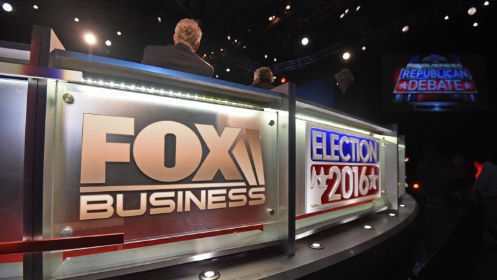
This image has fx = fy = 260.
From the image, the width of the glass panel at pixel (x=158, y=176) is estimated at 1.22 m.
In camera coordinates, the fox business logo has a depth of 1.41 m.
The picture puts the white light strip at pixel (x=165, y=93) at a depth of 1.39 m.
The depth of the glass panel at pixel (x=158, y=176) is 1.35 m.
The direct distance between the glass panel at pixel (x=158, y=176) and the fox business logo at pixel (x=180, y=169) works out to 0.12 m.
